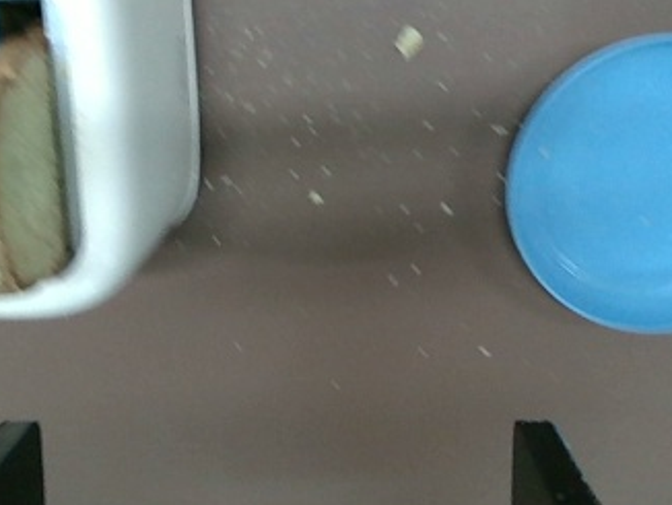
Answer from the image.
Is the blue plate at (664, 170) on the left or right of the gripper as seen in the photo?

right

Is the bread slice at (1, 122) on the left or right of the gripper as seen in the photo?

left

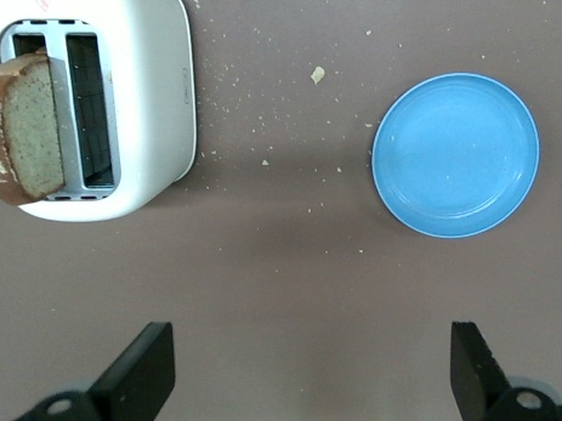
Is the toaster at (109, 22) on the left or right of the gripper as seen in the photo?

left

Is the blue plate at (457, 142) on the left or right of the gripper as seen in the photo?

right

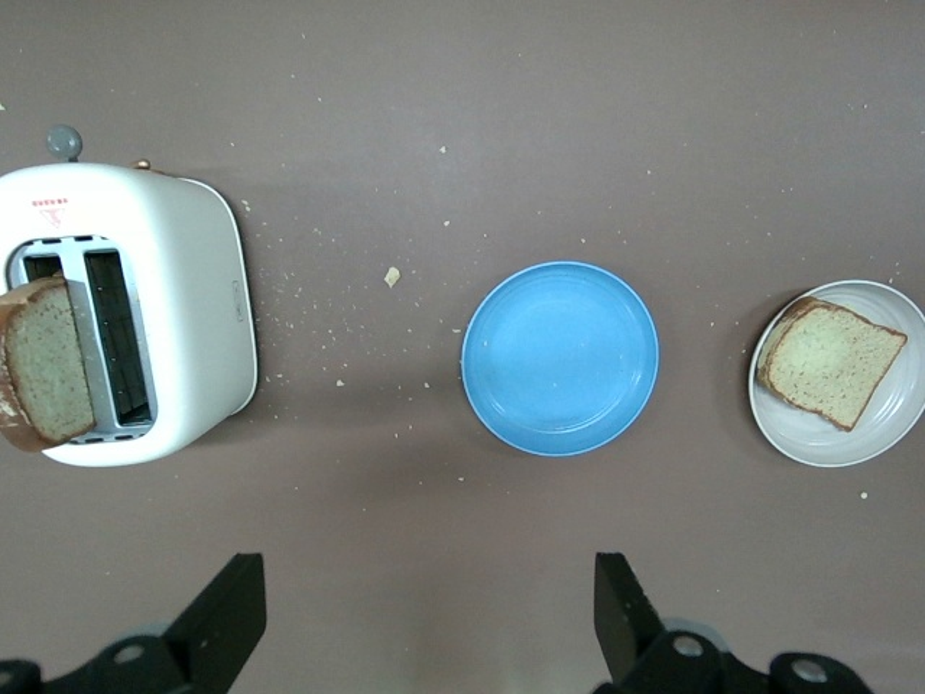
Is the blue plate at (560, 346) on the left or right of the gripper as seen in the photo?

right

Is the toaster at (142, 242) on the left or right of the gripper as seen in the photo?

left

